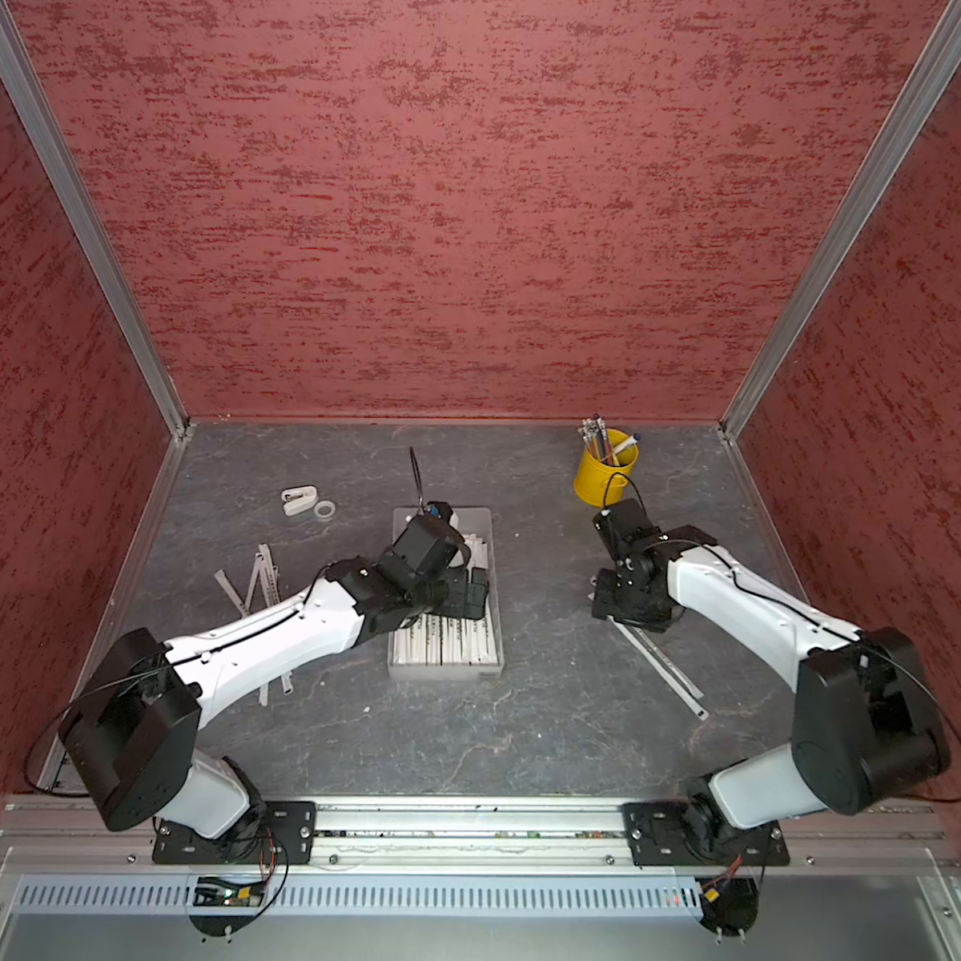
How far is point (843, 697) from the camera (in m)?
0.44
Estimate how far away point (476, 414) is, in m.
1.27
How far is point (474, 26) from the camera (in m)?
0.72
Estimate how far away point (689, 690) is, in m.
0.88
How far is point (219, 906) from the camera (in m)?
0.73
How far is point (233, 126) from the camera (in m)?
0.82
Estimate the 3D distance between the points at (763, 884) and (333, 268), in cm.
107.4
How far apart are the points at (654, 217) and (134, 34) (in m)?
0.77
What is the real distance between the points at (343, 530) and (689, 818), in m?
0.67
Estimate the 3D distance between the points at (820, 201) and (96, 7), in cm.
105.3
